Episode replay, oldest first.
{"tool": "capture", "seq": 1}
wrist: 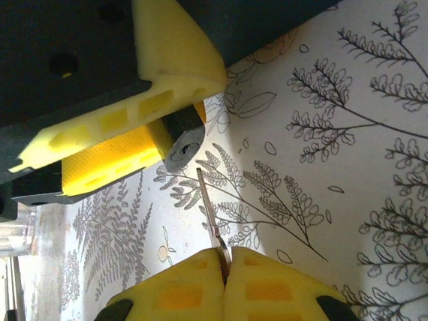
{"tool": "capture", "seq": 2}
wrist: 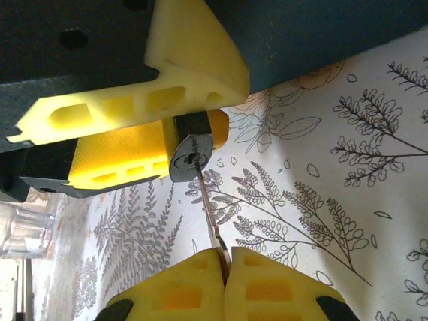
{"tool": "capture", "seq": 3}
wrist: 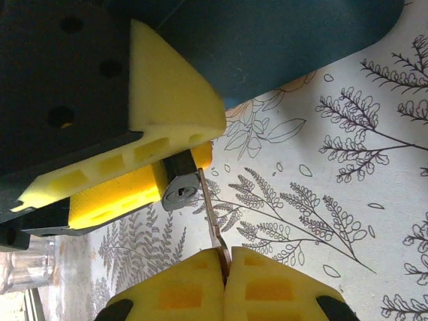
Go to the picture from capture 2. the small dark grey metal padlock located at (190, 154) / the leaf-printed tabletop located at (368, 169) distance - 57 millimeters
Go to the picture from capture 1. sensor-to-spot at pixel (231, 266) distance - 79 millimeters
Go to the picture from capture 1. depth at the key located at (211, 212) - 120 millimeters
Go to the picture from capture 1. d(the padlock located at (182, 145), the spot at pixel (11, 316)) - 484 millimeters
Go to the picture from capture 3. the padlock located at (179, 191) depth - 104 millimeters
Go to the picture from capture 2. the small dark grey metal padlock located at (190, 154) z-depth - 93 millimeters
